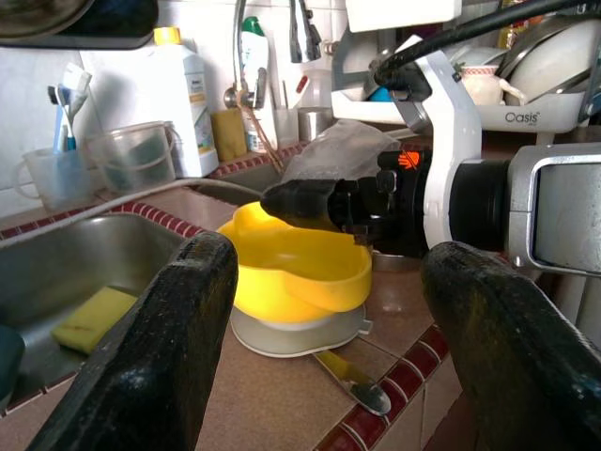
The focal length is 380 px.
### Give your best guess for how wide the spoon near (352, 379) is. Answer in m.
0.014 meters

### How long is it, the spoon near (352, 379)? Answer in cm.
5.1 centimeters

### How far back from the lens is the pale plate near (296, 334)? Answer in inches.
9.3 inches

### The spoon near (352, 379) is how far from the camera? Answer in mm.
210 millimeters

